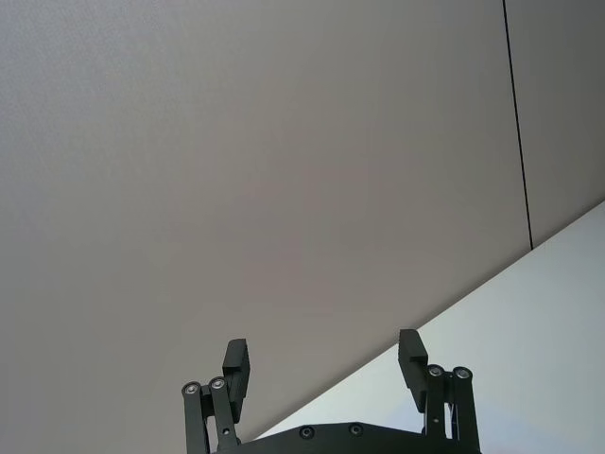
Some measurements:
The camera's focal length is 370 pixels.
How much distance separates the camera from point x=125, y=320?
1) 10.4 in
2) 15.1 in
2
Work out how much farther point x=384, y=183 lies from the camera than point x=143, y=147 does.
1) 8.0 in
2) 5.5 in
2
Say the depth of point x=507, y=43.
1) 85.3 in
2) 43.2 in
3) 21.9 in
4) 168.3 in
3
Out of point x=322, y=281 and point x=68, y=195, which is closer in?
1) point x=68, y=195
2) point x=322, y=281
1
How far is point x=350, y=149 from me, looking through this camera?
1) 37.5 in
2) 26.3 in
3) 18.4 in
3
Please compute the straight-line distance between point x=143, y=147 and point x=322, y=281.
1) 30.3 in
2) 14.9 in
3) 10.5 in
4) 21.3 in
3
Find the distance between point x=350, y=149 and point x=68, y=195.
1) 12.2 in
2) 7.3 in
1
